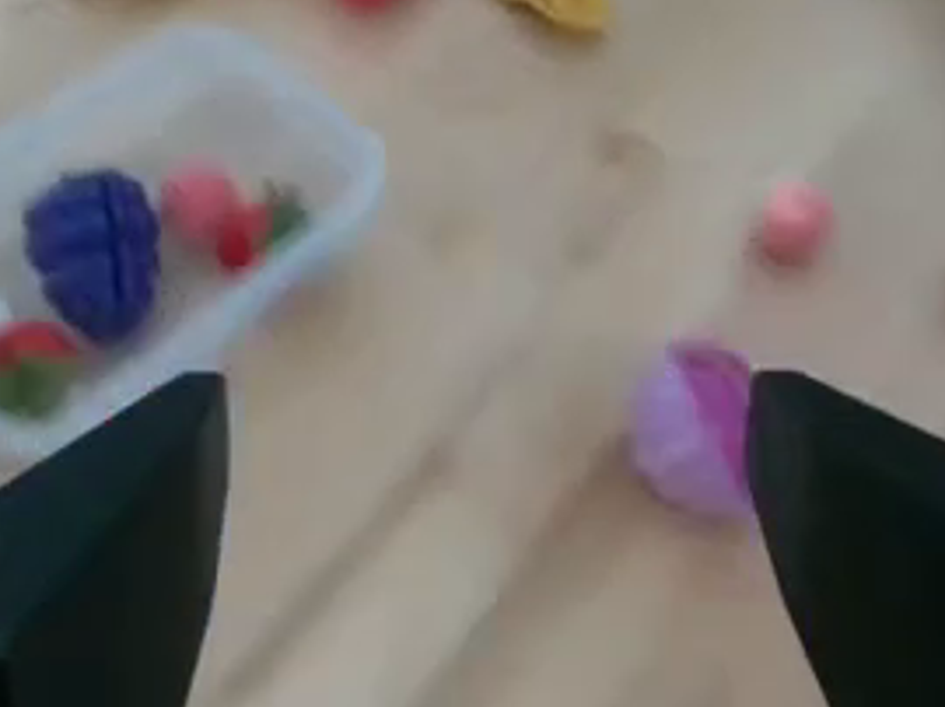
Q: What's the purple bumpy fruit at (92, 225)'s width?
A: 4.5cm
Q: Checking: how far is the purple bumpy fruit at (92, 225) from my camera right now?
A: 40.1cm
